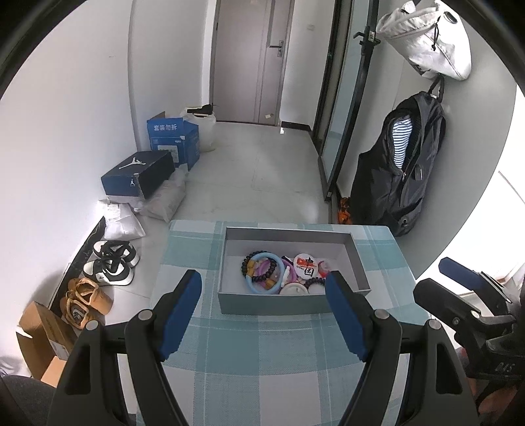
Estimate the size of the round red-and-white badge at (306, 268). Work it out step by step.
Real size ≈ 4.0 cm
Endpoints: (301, 253), (310, 278)
Size in the image = √((310 - 301)² + (278 - 253)²) = 27 px
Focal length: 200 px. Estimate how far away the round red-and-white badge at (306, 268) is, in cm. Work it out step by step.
Depth = focal length · real size / size in the image = 200 · 4.0 / 27 = 29.6 cm
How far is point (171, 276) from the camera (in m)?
0.263
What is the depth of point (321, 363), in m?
0.198
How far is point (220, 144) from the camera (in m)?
1.658
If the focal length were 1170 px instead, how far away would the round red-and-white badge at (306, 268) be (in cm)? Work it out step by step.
Depth = focal length · real size / size in the image = 1170 · 4.0 / 27 = 173.3 cm
